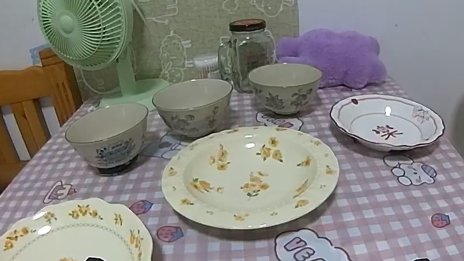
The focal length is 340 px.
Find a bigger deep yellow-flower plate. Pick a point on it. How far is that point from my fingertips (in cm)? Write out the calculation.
Where the fingertips would meet: pixel (260, 257), depth ~ 12.9 cm
Bigger deep yellow-flower plate: pixel (250, 176), depth ~ 43.2 cm
Ahead = object depth - fingertip depth = 43.2 - 12.9 = 30.3 cm
Right of the fingertips ~ -1.0 cm
Down from the fingertips ~ -2.0 cm
Total distance = sqrt(ahead**2 + right**2 + down**2) = sqrt(30.3**2 + (-1.0)**2 + (-2.0)**2) = 30.4 cm
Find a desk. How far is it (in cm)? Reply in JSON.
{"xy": [401, 205], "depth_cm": 37.2}
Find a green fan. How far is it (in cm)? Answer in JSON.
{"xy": [87, 23], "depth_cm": 49.2}
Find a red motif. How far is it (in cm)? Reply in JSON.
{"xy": [389, 133], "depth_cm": 50.2}
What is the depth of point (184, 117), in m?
0.479
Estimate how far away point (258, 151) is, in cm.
46.7
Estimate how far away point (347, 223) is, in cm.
35.6
